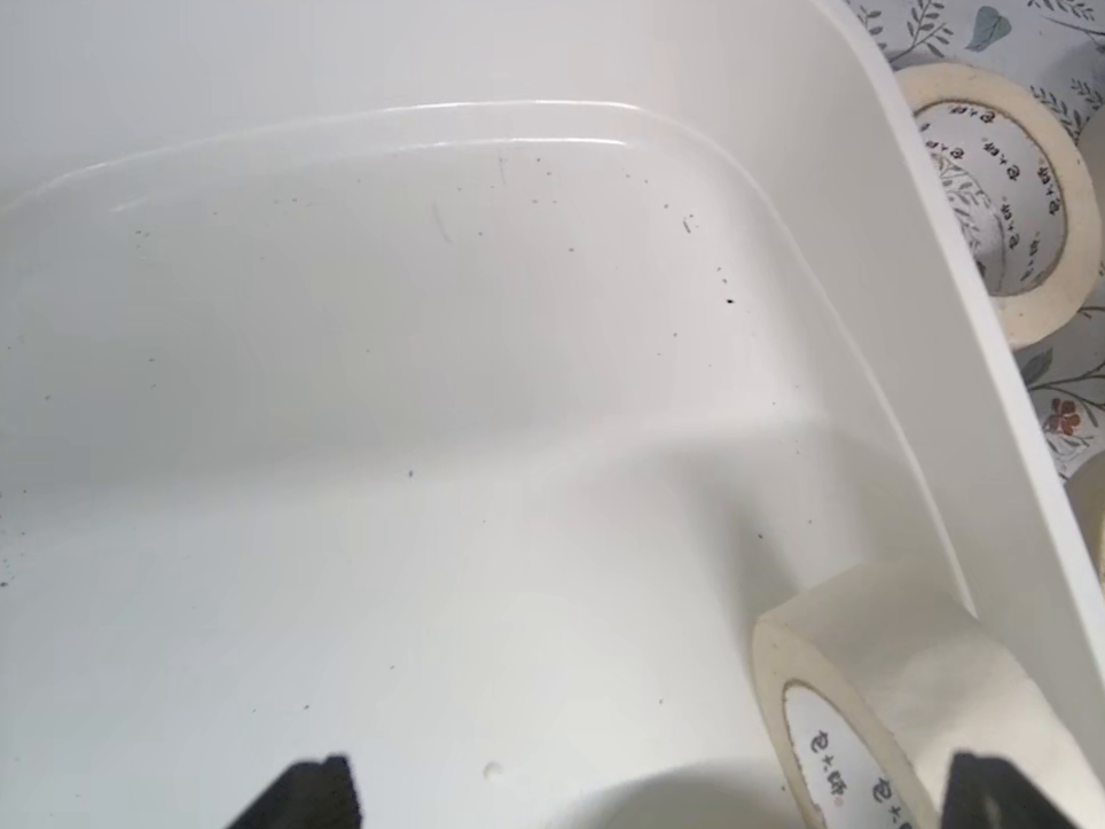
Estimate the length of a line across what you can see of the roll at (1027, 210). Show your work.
Real span ≈ 10.6 cm
Endpoints: (966, 66), (1073, 316)
Span in pixels = sqrt((1073 - 966)^2 + (316 - 66)^2) = 272 px
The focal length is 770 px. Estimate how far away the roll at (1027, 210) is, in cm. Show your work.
Distance from the camera = focal length * real span / span in pixels = 770 * 10.6 / 272 = 30.0 cm
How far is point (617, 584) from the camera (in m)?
0.25
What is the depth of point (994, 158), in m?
0.34
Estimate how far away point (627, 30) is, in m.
0.25
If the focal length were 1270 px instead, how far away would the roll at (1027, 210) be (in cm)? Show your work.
Distance from the camera = focal length * real span / span in pixels = 1270 * 10.6 / 272 = 49.5 cm
